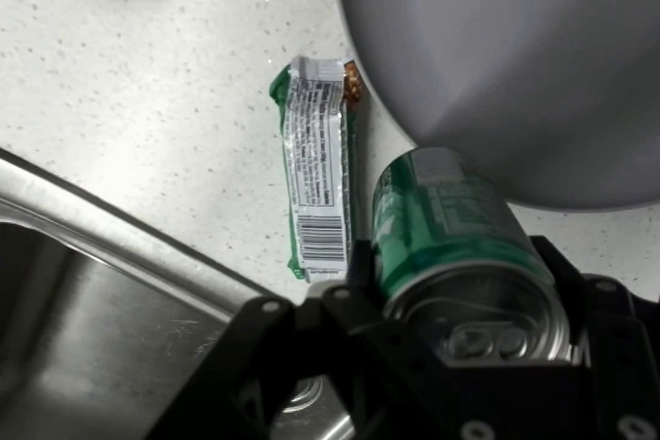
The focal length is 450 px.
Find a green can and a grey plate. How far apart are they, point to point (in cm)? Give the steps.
Green can: at (464, 277), depth ≈ 12.5 cm
Grey plate: at (586, 95), depth ≈ 23.1 cm
Difference in the image plane ≈ 11.7 cm
Depth difference = 23.1 - 12.5 = 10.6 cm
Straight-line distance = sqrt(difference in the image plane^2 + depth difference^2) = sqrt(11.7^2 + 10.6^2) = 15.8 cm
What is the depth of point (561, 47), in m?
0.221
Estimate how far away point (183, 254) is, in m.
0.298
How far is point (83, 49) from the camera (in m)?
0.237
